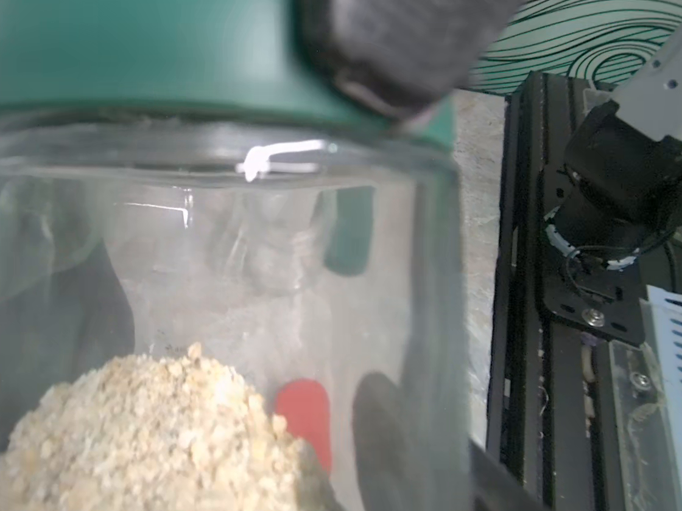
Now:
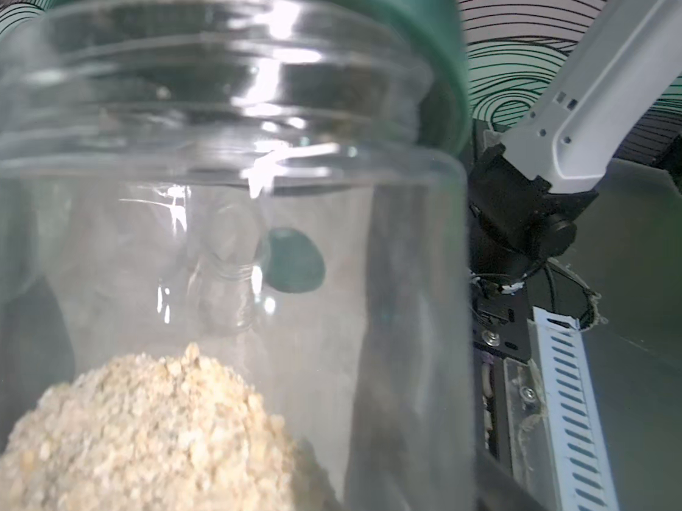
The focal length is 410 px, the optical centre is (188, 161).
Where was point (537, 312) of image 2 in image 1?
[653, 291]
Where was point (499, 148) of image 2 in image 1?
[610, 106]
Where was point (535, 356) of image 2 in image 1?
[650, 339]
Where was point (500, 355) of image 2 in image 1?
[605, 337]
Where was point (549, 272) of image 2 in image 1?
[669, 246]
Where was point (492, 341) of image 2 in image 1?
[594, 321]
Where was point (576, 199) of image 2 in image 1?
out of view
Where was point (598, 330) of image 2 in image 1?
out of view
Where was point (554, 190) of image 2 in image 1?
out of view
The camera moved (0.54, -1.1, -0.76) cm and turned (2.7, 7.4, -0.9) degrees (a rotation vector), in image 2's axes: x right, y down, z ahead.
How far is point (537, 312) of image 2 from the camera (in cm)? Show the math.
In image 1: (653, 291)
Lens distortion: small, but non-square pixels can throw off triangulation
Depth by eye: about 42.1 cm
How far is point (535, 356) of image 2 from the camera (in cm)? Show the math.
In image 1: (650, 339)
Lens distortion: small, but non-square pixels can throw off triangulation
Depth by eye: about 38.9 cm
